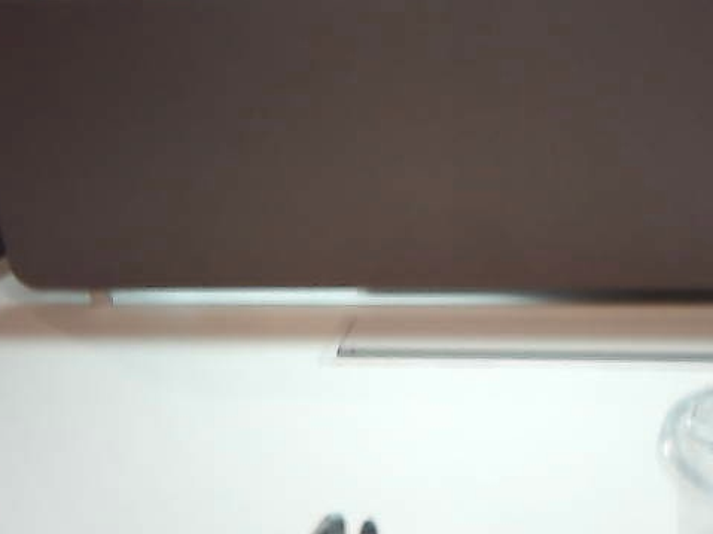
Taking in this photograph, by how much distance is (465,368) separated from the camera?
0.61 meters

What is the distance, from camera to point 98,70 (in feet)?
2.32

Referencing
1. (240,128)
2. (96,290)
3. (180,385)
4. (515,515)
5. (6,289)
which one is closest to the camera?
(515,515)

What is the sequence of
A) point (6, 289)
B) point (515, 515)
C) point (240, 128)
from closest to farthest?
point (515, 515) < point (240, 128) < point (6, 289)

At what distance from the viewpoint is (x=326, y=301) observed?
0.81 metres

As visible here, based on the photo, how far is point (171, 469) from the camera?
0.49m

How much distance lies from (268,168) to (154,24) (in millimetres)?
172

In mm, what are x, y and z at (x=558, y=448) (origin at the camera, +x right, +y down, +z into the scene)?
(145, 131, 474)

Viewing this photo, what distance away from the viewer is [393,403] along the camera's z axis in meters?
0.56

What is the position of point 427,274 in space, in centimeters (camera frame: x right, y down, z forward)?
(7.8, 0.8, 73.3)

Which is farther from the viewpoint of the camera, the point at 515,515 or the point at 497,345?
the point at 497,345

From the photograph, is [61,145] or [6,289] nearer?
[61,145]

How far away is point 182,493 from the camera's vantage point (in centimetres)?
46.5

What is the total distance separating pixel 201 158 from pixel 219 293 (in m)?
0.19

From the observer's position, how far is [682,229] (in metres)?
0.67

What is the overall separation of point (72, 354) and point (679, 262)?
2.062ft

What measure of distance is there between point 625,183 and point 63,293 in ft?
2.27

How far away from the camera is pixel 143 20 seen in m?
0.68

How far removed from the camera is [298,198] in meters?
0.72

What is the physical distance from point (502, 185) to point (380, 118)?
5.54 inches

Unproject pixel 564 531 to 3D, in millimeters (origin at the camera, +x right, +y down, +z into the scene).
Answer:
(123, 157, 390)

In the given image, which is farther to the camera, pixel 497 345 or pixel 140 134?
pixel 140 134

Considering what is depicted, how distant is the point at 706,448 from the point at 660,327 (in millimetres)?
493
